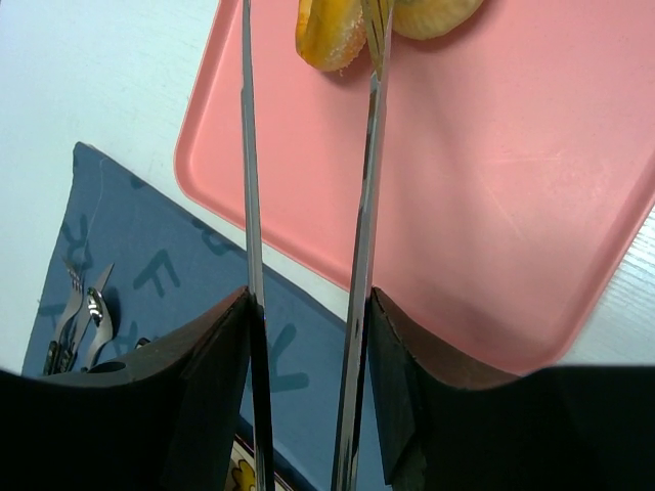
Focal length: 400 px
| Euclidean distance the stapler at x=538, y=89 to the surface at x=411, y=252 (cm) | Not in view. |
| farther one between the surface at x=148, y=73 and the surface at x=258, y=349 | surface at x=148, y=73 |
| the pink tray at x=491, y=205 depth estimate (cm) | 21.7 |
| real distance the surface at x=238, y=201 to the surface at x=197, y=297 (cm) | 9.0 |
